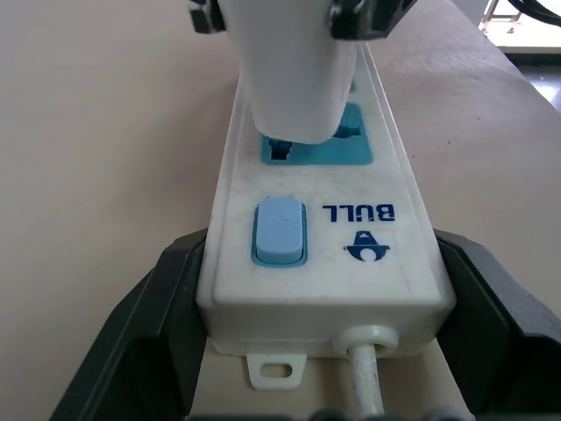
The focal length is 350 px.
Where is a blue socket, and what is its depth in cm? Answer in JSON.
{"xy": [351, 145], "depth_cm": 11.1}
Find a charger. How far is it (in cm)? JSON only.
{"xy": [294, 71], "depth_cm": 7.4}
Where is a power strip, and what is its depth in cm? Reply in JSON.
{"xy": [324, 254], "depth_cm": 8.3}
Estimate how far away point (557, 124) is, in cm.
18.4
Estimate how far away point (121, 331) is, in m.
0.062
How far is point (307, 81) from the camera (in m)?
0.076
